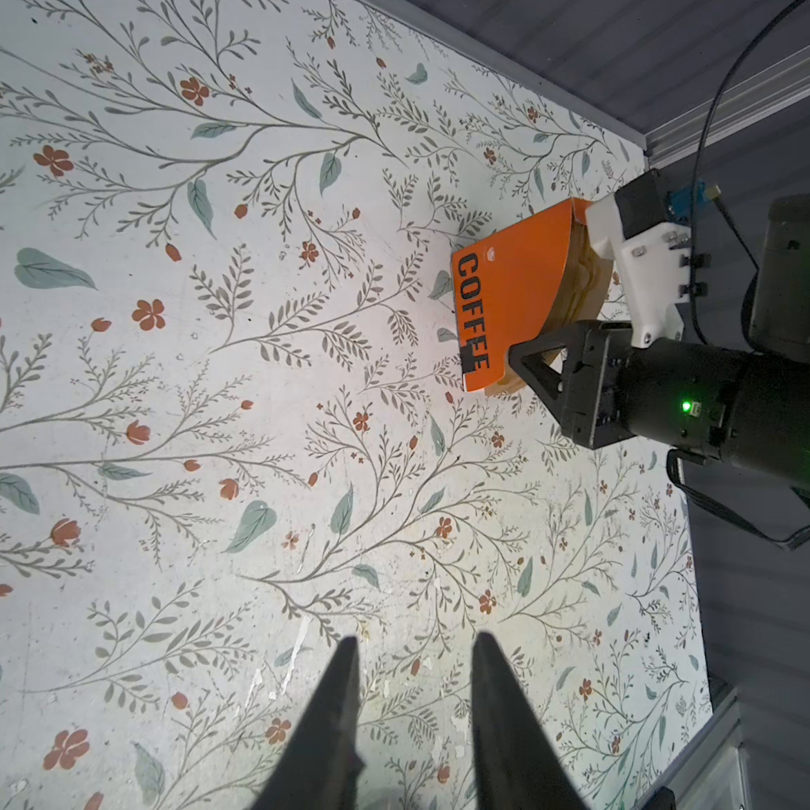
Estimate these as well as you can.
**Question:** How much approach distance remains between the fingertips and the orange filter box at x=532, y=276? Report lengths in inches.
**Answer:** 10.8 inches or so.

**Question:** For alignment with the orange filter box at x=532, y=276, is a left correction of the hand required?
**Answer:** nope

